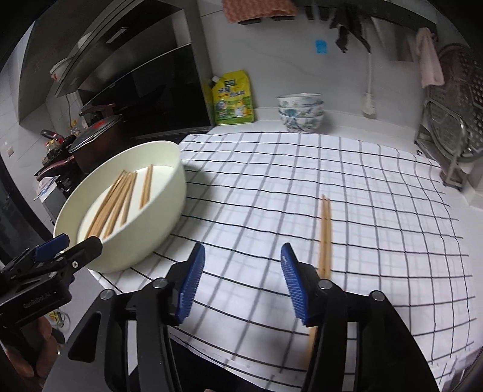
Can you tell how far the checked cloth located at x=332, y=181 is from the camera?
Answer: Around 29.0 centimeters
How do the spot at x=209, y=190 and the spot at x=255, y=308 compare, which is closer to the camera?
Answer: The spot at x=255, y=308
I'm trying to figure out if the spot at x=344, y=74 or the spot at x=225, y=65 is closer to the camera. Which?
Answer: The spot at x=344, y=74
